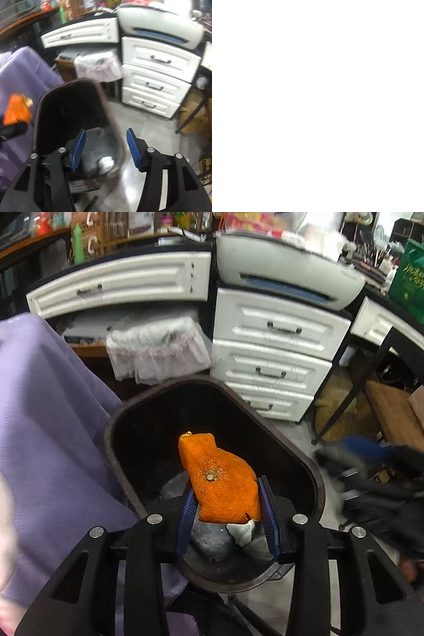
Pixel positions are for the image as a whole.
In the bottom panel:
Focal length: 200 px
Is it more than 20 centimetres from the camera to the printer near (287, 277)?
[a] Yes
[b] No
[a] Yes
Need depth of the crumpled white tissue near (242, 533) from the camera.
[a] 22.4 centimetres
[b] 39.6 centimetres
[c] 70.0 centimetres
[b] 39.6 centimetres
Quick one: depth of the lined small bin near (156, 348)?
[a] 115.7 centimetres
[b] 223.7 centimetres
[c] 30.9 centimetres
[d] 59.8 centimetres
[d] 59.8 centimetres
